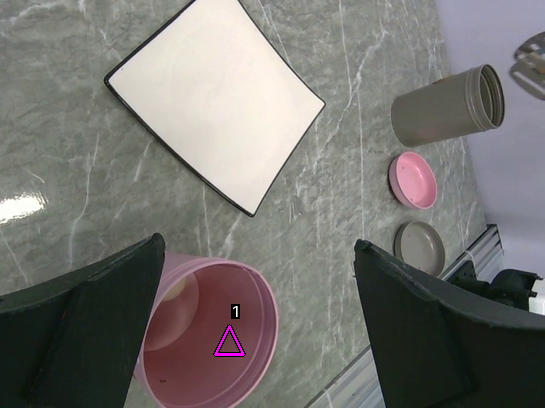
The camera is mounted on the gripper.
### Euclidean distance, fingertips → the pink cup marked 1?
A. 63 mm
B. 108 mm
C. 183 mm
C

